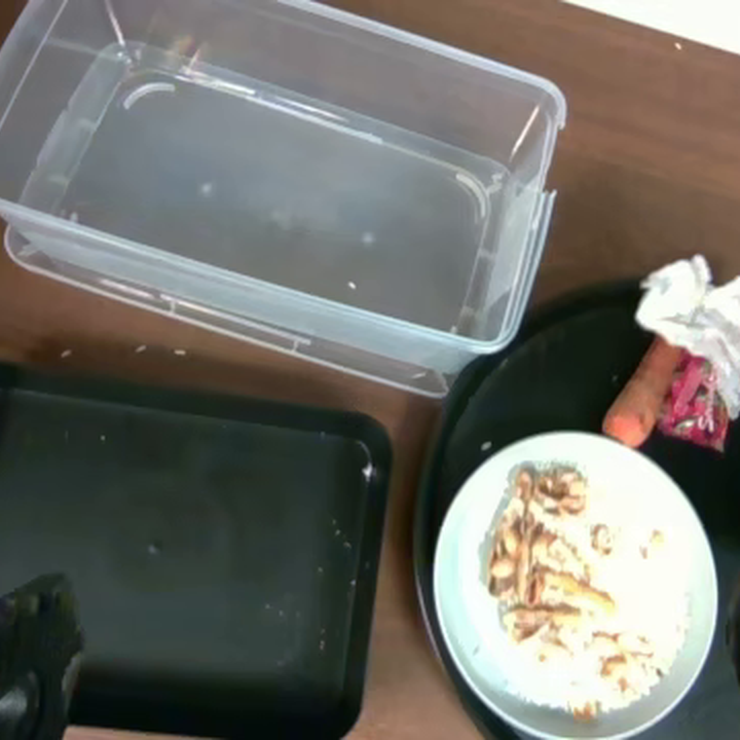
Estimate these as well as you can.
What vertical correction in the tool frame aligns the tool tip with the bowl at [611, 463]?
down: 18.1 cm
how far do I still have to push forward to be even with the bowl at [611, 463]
30.6 cm
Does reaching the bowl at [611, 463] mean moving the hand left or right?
right
